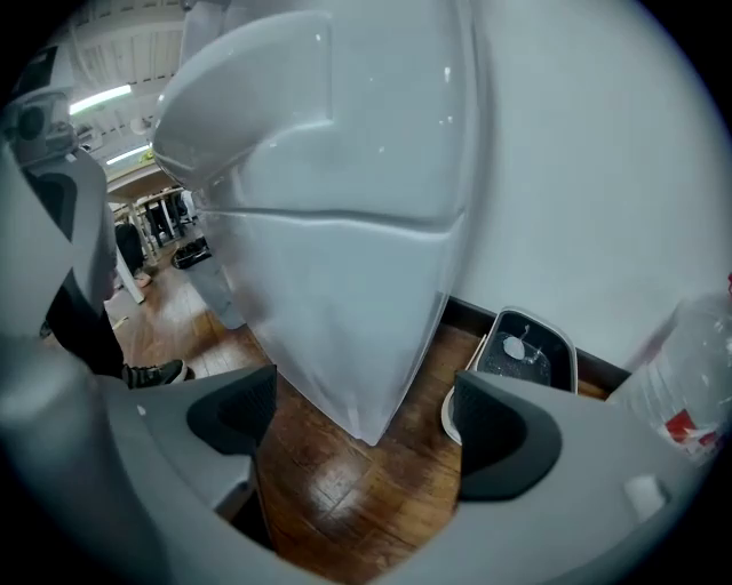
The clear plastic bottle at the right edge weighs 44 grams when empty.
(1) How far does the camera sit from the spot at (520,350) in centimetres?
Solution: 24.9 centimetres
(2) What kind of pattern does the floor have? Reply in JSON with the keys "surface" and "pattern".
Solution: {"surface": "floor", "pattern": "wood grain planks"}
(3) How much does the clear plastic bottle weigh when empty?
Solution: The clear plastic bottle weighs 44 grams when empty.
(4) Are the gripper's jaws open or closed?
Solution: They are open.
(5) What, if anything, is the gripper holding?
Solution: The gripper isn't holding anything.
